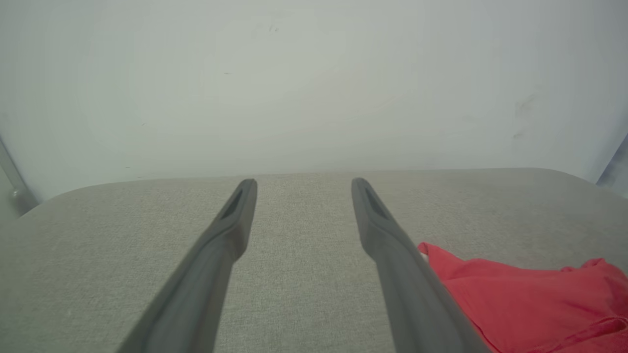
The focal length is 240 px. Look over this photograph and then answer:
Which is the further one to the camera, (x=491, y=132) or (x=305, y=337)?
(x=491, y=132)

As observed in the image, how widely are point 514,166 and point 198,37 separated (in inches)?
39.41

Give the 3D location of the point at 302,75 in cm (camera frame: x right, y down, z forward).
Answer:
(-2.4, -21.5, 56.2)

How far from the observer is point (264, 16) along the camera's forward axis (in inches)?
19.60

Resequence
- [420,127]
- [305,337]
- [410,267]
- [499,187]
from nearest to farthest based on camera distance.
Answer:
[410,267] < [305,337] < [499,187] < [420,127]

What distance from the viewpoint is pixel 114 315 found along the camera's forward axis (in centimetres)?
20.1

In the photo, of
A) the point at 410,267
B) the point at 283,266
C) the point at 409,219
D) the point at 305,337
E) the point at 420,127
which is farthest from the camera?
the point at 420,127

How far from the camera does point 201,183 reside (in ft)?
1.385

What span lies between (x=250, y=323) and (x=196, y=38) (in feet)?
1.761

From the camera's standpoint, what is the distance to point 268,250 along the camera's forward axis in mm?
274

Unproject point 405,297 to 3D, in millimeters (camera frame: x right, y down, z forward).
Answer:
(23, 33, 60)

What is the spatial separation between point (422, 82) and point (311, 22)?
1.022 feet

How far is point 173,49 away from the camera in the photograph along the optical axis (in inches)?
19.75

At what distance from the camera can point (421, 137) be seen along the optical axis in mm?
683

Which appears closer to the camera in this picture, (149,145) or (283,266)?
(283,266)

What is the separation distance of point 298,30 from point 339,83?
14.7 cm

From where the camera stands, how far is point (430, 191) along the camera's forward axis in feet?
1.339

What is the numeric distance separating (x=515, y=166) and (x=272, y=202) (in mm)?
859

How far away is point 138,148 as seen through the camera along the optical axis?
590 mm

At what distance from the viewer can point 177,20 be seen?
0.479 meters

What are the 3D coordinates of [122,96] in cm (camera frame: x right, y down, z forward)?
(-43.3, -16.0, 53.0)

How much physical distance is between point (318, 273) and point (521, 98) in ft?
2.611

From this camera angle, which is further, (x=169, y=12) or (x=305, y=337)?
(x=169, y=12)
